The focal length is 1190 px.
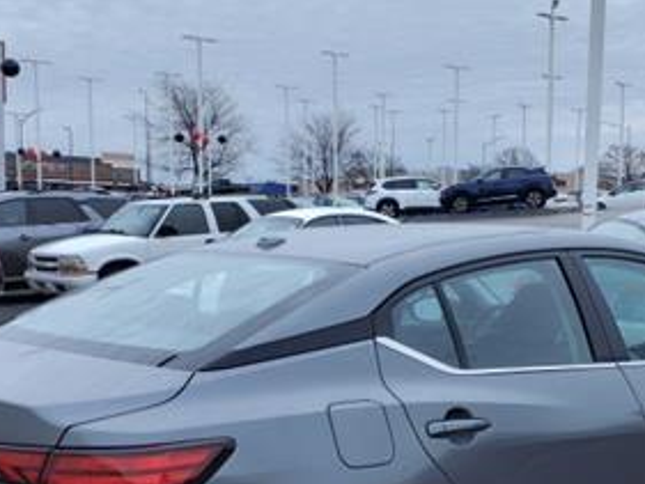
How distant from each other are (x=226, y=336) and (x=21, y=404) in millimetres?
620

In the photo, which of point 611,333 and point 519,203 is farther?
point 519,203

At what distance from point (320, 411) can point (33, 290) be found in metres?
15.5

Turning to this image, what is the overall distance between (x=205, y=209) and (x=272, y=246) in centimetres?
1373

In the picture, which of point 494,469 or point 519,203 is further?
point 519,203

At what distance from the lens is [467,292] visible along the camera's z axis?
12.6ft

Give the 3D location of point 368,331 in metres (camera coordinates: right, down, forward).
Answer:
(0.14, 0.27, 3.54)

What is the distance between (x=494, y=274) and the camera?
156 inches

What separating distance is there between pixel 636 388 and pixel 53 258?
1334cm

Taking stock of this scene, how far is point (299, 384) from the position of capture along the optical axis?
330 centimetres

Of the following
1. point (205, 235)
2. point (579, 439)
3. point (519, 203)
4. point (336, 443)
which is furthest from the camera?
point (519, 203)

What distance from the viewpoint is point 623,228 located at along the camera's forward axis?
10637mm

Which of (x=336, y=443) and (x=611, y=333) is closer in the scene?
(x=336, y=443)

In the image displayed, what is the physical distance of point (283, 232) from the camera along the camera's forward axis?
466 centimetres

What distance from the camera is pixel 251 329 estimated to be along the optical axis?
3.47 m

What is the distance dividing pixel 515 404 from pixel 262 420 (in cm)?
93

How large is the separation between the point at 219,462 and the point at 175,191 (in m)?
64.3

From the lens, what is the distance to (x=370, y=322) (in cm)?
356

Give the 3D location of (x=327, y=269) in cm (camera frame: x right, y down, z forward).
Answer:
(2, 9, 384)

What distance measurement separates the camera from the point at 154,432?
302 cm

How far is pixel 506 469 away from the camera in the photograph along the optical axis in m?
3.59

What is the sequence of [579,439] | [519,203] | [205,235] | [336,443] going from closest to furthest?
1. [336,443]
2. [579,439]
3. [205,235]
4. [519,203]

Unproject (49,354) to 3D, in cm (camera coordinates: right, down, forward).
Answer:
(-83, 35, 366)
